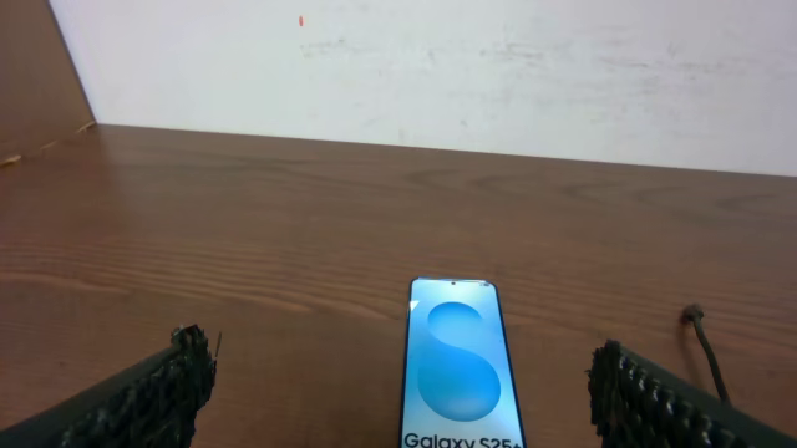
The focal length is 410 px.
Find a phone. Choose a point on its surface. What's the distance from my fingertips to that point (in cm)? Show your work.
Where the fingertips would meet: pixel (397, 367), depth ≈ 9.5 cm
Phone: pixel (461, 412), depth ≈ 25.0 cm
Ahead = object depth - fingertip depth = 25.0 - 9.5 = 15.5 cm
Right of the fingertips ≈ 3.8 cm
Down from the fingertips ≈ 8.3 cm
Distance = sqrt(ahead^2 + right^2 + down^2) = sqrt(15.5^2 + 3.8^2 + 8.3^2) = 18.0 cm
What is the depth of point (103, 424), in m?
0.066
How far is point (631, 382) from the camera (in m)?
0.083
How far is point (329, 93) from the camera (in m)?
0.581
